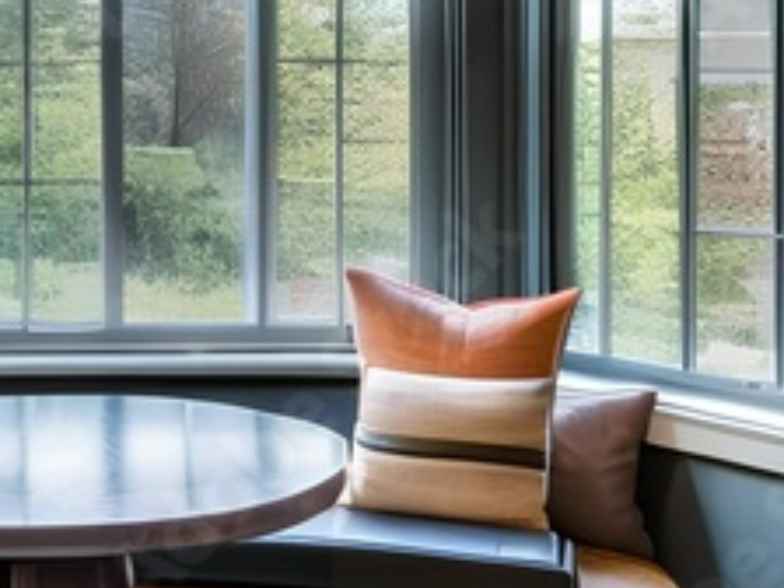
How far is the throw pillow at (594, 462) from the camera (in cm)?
354.5
